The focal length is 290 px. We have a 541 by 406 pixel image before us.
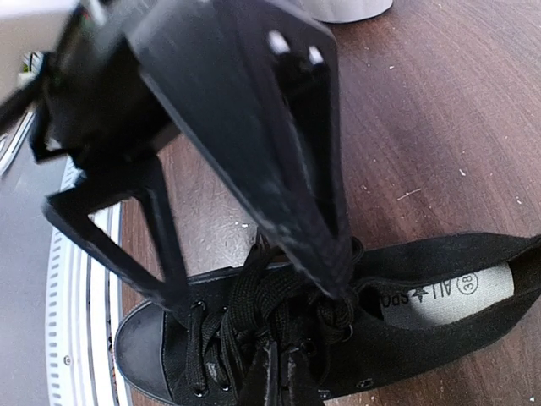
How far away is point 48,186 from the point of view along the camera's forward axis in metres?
0.34

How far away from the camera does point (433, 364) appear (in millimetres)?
97

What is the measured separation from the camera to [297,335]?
11.4 centimetres

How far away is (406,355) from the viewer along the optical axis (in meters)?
0.10

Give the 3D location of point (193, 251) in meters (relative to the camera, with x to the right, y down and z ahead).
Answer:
(-0.062, 0.039, 0.212)

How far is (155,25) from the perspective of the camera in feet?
0.14

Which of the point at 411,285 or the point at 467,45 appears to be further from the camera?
the point at 467,45

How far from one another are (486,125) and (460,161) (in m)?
0.05

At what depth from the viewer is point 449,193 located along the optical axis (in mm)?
168

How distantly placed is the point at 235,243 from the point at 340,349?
11.8cm

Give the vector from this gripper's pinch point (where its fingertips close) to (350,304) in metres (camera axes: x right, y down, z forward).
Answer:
(0.025, -0.018, 0.003)

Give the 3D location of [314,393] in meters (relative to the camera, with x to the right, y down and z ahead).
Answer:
(0.010, 0.049, 0.061)

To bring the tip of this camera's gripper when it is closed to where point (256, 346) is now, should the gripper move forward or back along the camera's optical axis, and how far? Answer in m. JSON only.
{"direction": "forward", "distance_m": 0.029}

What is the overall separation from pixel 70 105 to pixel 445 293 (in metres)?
0.18

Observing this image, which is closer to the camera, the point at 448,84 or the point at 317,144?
the point at 317,144

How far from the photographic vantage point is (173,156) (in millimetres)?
266

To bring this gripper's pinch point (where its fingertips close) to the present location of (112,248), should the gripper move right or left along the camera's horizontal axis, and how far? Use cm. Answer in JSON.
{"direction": "left", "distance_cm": 7.0}

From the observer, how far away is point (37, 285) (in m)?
0.26

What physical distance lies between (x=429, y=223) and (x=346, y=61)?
0.577 feet

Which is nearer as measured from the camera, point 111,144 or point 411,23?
point 111,144

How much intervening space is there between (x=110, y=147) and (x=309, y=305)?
111mm

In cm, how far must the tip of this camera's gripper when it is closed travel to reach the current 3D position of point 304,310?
2.9

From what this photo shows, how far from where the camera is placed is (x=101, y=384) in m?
0.18

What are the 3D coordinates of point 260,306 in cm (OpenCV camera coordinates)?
(-0.6, 4.8, 12.4)

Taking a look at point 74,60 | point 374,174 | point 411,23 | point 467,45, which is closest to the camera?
point 74,60

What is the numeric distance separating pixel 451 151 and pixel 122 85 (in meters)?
0.20

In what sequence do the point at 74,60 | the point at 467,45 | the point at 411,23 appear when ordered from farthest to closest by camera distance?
the point at 411,23 → the point at 467,45 → the point at 74,60
